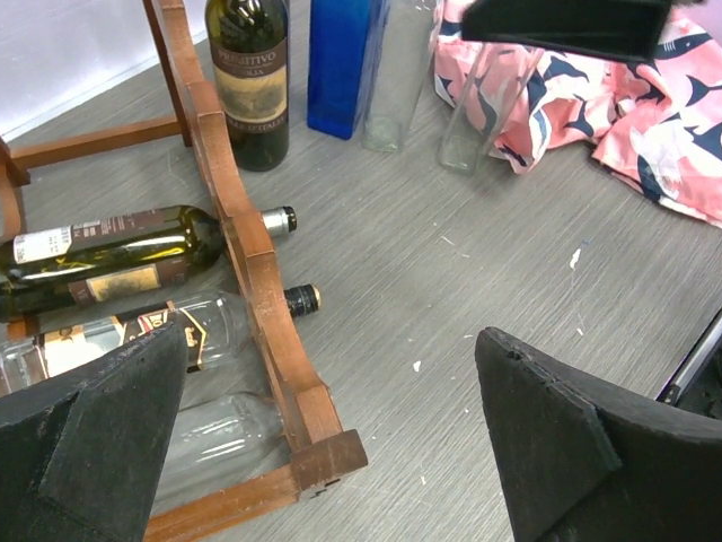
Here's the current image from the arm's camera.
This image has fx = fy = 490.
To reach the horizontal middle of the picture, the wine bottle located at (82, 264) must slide right.
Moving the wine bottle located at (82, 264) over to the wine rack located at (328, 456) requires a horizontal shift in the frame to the right.
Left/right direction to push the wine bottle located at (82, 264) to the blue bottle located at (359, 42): right.
